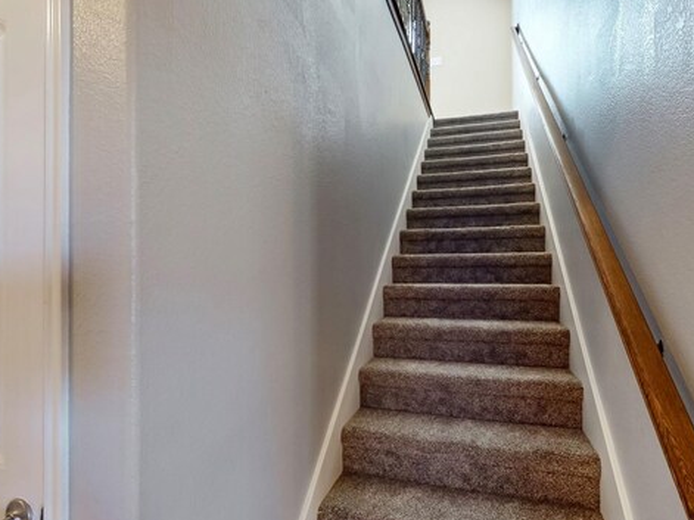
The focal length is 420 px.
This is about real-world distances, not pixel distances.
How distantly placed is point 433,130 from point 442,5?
2935 millimetres

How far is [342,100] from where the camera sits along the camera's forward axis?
1.75 meters

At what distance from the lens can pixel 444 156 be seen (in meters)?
3.70

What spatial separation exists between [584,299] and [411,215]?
1442 millimetres

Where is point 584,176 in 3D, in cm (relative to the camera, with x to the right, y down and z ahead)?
(91, -32, 158)

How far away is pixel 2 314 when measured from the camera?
768 millimetres

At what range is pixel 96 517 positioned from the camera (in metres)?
0.71

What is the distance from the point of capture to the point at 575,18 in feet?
5.91

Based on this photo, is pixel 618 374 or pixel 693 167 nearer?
pixel 693 167

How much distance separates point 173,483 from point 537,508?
1.18 meters

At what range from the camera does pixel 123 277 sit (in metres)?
0.69

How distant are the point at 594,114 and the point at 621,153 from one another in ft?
1.09

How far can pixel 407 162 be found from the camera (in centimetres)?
310

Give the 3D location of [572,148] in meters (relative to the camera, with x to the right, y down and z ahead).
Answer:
(0.97, -0.48, 1.77)

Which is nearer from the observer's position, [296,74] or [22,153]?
[22,153]

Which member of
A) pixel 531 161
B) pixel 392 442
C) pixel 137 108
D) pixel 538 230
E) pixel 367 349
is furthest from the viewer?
pixel 531 161

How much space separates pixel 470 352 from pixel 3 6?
1868 mm

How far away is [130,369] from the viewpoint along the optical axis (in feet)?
2.27

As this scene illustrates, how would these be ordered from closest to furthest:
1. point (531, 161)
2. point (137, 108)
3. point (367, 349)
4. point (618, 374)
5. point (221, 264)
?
point (137, 108), point (221, 264), point (618, 374), point (367, 349), point (531, 161)

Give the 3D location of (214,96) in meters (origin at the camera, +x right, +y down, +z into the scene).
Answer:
(-0.29, -0.35, 0.91)

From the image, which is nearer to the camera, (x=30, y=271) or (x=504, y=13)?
(x=30, y=271)

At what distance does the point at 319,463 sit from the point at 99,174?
1.14 m

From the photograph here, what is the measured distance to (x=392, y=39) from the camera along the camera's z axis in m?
2.80
